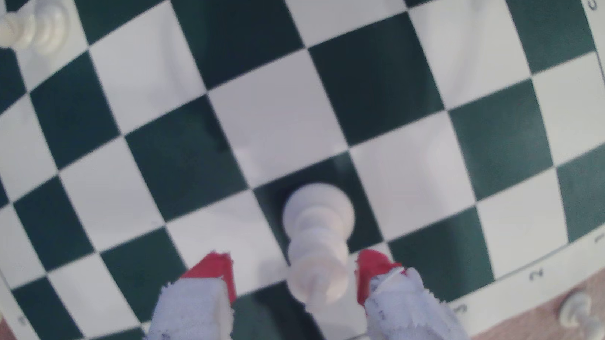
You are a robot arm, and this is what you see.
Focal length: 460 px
Depth to the point at <595, 153>, please.
A. 6 in
B. 13 in
C. 3 in
D. 28 in
-> A. 6 in
Based on this photo, what's the distance between the point at <595, 153> and the point at <591, 309>?
A. 2 in
B. 3 in
C. 5 in
D. 1 in
-> B. 3 in
distance camera the point at <123, 72>
A. 12 in
B. 26 in
C. 6 in
D. 3 in
-> C. 6 in
Along the viewing direction, how far away is the point at <52, 128>?
A. 6 in
B. 3 in
C. 13 in
D. 29 in
-> A. 6 in
